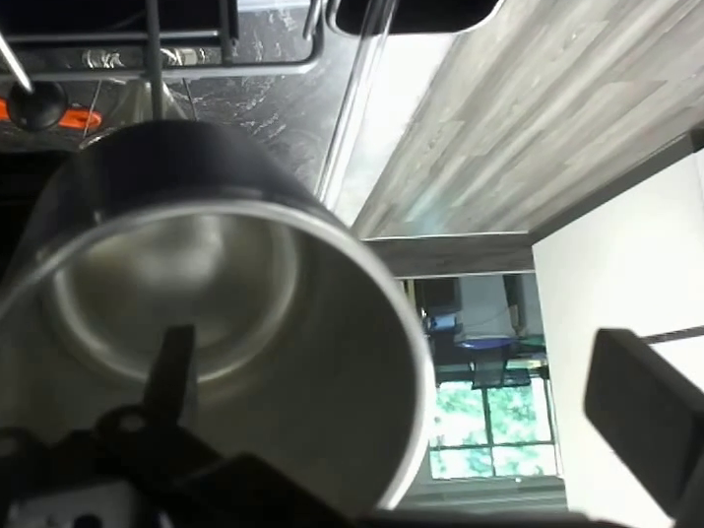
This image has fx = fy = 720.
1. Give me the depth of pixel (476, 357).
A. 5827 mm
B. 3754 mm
A
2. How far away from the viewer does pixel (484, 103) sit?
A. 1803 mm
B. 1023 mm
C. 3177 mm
C
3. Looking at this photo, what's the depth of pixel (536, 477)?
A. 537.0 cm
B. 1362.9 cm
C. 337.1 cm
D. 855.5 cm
A
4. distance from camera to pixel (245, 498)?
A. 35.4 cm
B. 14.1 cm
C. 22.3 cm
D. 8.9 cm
D
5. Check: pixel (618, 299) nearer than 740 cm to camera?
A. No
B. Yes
B
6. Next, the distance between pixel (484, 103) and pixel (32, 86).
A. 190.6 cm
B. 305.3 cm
B
